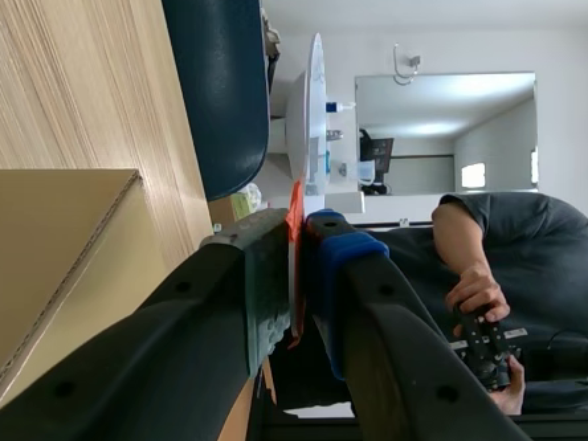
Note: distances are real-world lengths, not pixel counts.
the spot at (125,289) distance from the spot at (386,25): 102.4in
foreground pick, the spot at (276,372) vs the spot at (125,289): the spot at (125,289)
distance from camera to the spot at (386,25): 99.3in
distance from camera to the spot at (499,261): 41.5in
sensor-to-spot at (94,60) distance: 14.6in
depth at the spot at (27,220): 6.4in
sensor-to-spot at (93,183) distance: 7.0in
